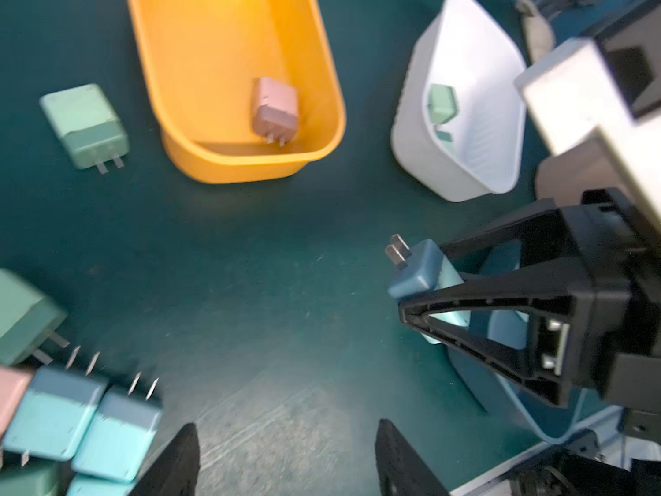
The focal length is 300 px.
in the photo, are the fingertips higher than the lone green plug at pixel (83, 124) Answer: No.
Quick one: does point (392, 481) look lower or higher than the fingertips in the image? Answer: In the image, point (392, 481) appears lower than the fingertips.
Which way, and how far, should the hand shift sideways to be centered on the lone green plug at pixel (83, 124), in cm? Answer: Best guess: 15.0 cm left.
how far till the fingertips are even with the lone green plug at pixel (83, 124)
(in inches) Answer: Roughly 6.7 in ahead of the tips.
